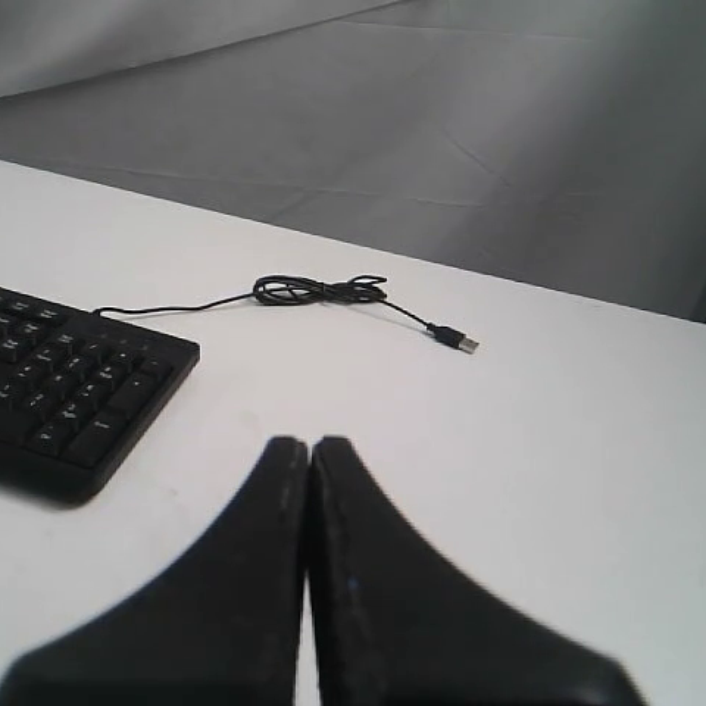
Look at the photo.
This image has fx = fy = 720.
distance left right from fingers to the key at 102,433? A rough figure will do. Left by 10 cm
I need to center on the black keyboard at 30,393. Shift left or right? Left
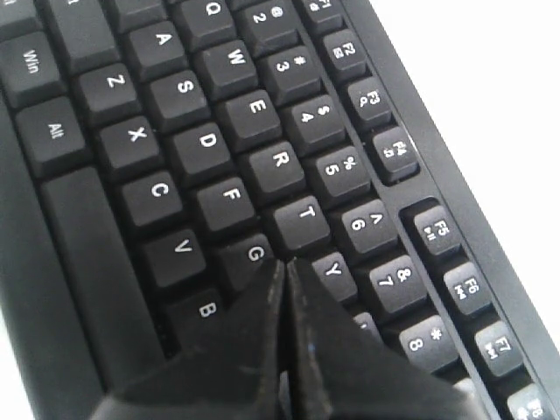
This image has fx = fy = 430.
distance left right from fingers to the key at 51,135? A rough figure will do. Left by 7 cm
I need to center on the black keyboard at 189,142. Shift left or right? Left
